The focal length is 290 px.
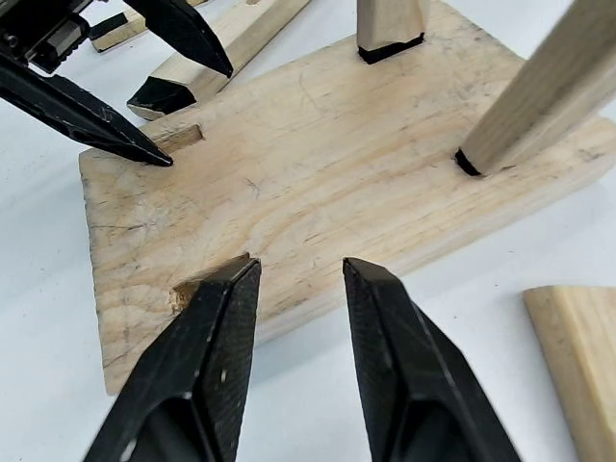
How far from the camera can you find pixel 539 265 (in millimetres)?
133

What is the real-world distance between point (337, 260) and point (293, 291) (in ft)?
0.074

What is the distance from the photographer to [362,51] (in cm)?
16.9

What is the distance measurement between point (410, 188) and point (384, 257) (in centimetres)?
3.6

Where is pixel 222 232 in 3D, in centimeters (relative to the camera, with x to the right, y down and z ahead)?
(-3.8, -0.8, 13.6)

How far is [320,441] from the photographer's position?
11.7 centimetres

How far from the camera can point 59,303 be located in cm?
16.4

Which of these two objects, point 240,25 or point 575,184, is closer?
point 575,184

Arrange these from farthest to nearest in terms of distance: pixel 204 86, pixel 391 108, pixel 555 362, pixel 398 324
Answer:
pixel 204 86 > pixel 391 108 > pixel 555 362 > pixel 398 324

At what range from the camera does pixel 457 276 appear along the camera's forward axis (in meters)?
0.136

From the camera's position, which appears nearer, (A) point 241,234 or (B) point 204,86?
(A) point 241,234

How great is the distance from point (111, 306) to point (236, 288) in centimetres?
8.5

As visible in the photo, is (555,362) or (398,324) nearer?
(398,324)

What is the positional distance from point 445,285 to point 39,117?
199 mm

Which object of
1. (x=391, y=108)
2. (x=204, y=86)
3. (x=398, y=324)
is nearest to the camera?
(x=398, y=324)

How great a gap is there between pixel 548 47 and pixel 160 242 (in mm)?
161

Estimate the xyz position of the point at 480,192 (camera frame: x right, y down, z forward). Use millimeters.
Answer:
(76, -25, 126)

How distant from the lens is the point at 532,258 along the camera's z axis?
5.31 inches

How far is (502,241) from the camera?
14.0cm

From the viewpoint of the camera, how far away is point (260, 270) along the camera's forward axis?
4.16 inches

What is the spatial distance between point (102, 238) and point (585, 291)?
0.213 metres

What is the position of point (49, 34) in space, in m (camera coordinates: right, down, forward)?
(-0.114, -0.096, 0.127)

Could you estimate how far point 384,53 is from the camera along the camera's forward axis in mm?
167
